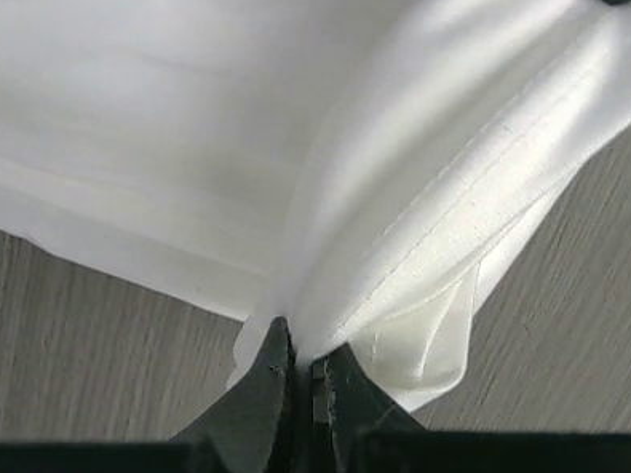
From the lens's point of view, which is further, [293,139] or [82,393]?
[82,393]

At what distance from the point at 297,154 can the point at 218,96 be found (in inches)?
1.31

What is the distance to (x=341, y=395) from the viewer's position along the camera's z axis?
0.10 meters

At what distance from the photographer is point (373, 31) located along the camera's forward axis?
0.21 m

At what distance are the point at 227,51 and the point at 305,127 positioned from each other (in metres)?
0.04

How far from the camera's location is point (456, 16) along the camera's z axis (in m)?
0.12

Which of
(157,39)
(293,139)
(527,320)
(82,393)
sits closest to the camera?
(157,39)

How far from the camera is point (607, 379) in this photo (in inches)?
12.13

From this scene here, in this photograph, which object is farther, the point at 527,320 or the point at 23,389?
the point at 527,320

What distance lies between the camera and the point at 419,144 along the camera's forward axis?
12.4cm

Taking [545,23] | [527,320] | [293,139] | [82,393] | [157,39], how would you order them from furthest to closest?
[527,320]
[82,393]
[293,139]
[157,39]
[545,23]

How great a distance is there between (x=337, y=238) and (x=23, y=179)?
0.12 meters

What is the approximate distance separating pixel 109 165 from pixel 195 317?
0.07m

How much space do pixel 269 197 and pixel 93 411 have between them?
0.11 meters

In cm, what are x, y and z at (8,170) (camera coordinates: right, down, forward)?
(-9.5, -2.1, 19.5)

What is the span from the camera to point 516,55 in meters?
0.12

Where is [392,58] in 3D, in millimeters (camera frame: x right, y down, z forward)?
(15, -35, 124)

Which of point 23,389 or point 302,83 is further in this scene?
point 23,389

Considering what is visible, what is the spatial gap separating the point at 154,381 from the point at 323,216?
0.471 ft

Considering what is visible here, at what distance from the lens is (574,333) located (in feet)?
0.95

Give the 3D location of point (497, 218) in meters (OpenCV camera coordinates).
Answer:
(0.036, -0.004, 0.123)

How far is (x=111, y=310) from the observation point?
22.5 cm

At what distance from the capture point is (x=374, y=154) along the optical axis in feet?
0.41
